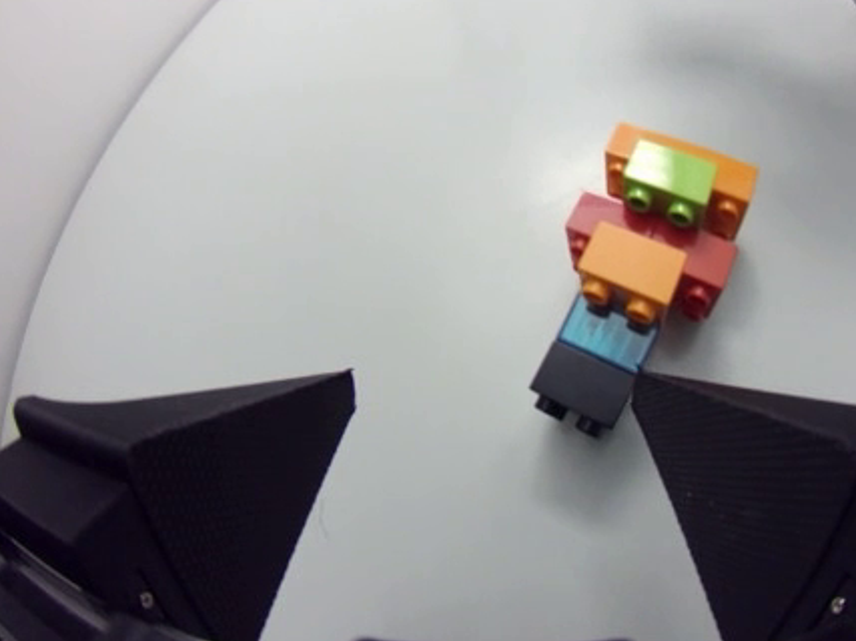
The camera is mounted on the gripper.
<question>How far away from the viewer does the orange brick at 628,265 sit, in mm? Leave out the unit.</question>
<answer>138</answer>
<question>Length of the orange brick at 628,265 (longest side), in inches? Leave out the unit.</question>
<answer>1.2</answer>
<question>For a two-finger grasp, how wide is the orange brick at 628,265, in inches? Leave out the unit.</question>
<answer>0.8</answer>
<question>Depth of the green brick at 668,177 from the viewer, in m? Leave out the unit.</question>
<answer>0.148</answer>
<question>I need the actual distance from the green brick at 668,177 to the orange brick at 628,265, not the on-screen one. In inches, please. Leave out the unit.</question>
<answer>1.5</answer>
